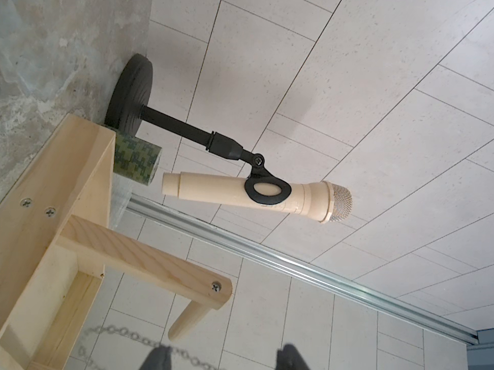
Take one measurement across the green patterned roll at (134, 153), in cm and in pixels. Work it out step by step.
Real size ≈ 3.6 cm
Endpoints: (127, 177), (140, 139)
Apparent size = √((140 − 127)² + (177 − 139)²) = 40 px
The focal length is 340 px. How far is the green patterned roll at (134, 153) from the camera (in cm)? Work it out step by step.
Depth = focal length × real size / apparent size = 340 × 3.6 / 40 = 30.6 cm
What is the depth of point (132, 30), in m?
0.32
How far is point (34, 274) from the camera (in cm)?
18.8
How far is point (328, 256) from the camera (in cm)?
78.5
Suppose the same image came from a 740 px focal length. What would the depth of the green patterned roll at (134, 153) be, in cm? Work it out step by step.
Depth = focal length × real size / apparent size = 740 × 3.6 / 40 = 66.6 cm
